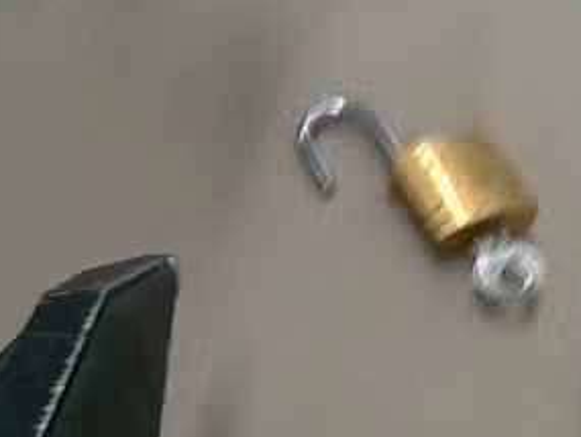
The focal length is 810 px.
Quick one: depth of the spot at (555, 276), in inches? 6.1 inches
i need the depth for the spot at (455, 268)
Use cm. 15.6 centimetres
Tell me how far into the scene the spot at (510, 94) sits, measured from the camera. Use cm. 19.0 centimetres
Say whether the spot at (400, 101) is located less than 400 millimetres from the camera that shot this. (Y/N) Y
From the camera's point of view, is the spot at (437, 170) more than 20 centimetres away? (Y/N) N
